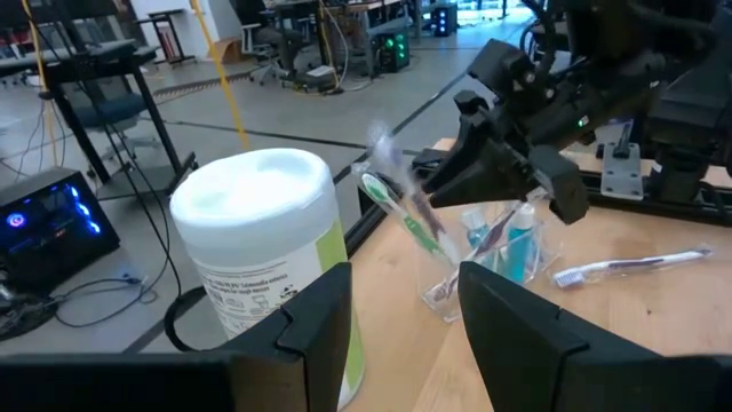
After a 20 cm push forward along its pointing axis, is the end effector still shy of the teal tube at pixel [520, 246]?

Yes.

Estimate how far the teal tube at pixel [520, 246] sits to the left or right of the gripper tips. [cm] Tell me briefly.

Estimate: 15.1 cm to the right.

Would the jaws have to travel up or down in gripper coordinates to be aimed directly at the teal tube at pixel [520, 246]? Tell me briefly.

Move down.

